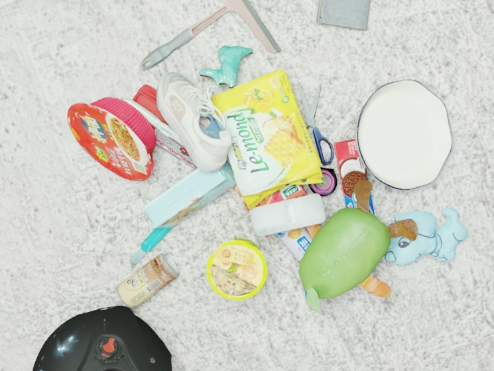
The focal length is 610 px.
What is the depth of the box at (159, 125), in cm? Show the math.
Edges: (138, 89), (192, 165)
Real size across the view ≈ 18.0 cm
Size in the image = √((192 − 138)² + (165 − 89)²) = 93 px
Distance = focal length × real size / size in the image = 610 × 18.0 / 93 = 118.1 cm
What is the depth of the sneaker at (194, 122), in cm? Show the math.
Edges: (163, 75), (224, 164)
Real size across the view ≈ 19.7 cm
Size in the image = √((224 − 163)² + (164 − 75)²) = 108 px
Distance = focal length × real size / size in the image = 610 × 19.7 / 108 = 111.3 cm
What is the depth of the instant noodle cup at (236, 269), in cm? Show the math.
Edges: (237, 238), (237, 300)
Real size across the view ≈ 11.8 cm
Size in the image = 300 − 238 = 62 px
Distance = focal length × real size / size in the image = 610 × 11.8 / 62 = 116.1 cm
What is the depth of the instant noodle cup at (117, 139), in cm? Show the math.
Edges: (71, 105), (148, 177)
Real size across the view ≈ 20.0 cm
Size in the image = √((148 − 71)² + (177 − 105)²) = 105 px
Distance = focal length × real size / size in the image = 610 × 20.0 / 105 = 116.2 cm
